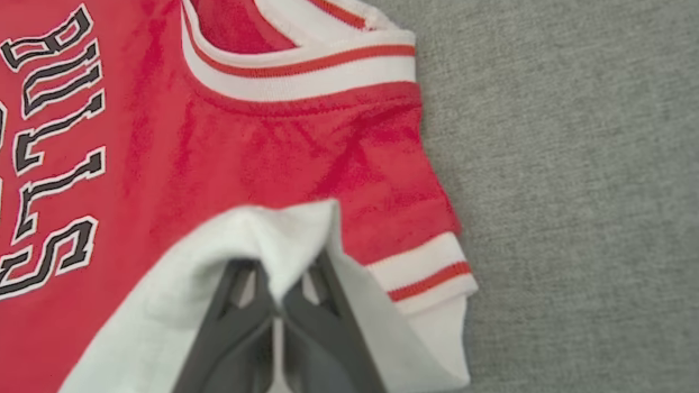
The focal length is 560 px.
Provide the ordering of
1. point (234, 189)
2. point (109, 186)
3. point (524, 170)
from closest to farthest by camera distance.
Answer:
point (524, 170)
point (234, 189)
point (109, 186)

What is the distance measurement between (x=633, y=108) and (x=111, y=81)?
0.198 metres

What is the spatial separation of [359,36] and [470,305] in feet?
0.278

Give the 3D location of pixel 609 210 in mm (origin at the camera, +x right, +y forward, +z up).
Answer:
(63, 150, -3)

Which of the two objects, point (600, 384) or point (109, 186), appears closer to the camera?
point (600, 384)

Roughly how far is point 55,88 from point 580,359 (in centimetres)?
24.6

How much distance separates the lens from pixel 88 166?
228 mm

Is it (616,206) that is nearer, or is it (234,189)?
(616,206)

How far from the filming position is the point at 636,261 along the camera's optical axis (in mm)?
145

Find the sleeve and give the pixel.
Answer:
(212, 283)

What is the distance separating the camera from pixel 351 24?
177 mm

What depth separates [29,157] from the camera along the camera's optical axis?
0.817ft

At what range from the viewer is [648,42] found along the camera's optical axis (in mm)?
158

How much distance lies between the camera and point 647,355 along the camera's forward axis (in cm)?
13.9

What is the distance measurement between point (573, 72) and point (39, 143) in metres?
0.226

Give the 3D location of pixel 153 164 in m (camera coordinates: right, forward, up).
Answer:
(-0.076, 0.209, 0.013)

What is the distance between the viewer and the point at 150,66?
0.230 m

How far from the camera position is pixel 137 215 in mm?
205
